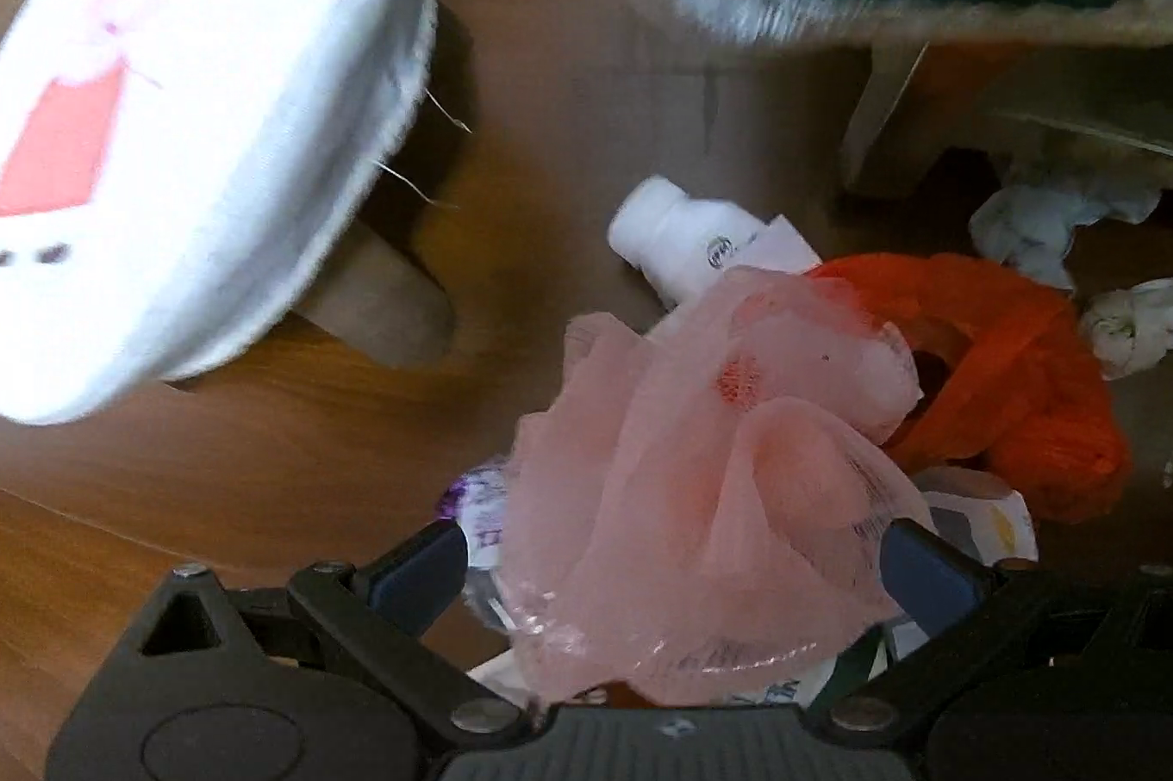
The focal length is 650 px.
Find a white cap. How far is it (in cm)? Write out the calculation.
Pixel: (655, 195)
Edge pixels: (617, 253), (669, 180)
Size in pixels = √((669 - 617)² + (253 - 180)²) = 90 px
Actual size ≈ 3.9 cm
Distance from the camera = focal length × actual size / size in pixels = 650 × 3.9 / 90 = 28.2 cm
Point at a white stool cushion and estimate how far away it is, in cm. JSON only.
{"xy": [205, 83], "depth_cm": 14.5}
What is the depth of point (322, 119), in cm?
15.2
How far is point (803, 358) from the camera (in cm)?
22.1
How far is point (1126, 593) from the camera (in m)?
0.08
